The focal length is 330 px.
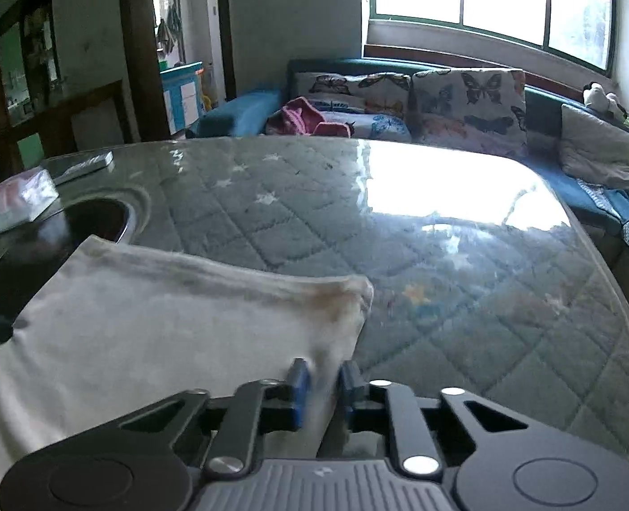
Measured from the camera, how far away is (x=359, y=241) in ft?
0.903

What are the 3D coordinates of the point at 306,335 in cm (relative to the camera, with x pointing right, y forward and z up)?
(-0.5, 18.9, -4.6)

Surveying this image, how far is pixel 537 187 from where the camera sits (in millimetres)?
373

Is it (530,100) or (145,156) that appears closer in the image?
(145,156)

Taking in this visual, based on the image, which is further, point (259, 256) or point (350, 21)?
point (350, 21)

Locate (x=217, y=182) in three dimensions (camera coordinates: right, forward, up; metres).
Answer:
(-0.119, 0.388, 0.091)

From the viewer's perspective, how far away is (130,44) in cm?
174.7

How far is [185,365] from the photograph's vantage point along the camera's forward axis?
6.79 inches

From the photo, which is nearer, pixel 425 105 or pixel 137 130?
pixel 425 105

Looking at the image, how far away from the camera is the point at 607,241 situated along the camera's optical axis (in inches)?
39.89

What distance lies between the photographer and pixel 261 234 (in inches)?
11.43

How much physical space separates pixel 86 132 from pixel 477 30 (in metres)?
3.128

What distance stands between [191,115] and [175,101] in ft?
1.291

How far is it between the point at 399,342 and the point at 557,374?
0.109 m

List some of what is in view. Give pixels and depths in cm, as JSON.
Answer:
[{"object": "table", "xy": [435, 255], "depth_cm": 25.8}]

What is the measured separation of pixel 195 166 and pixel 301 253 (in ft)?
0.880

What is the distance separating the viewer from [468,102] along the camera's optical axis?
4.673ft

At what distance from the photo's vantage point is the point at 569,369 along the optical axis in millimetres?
160
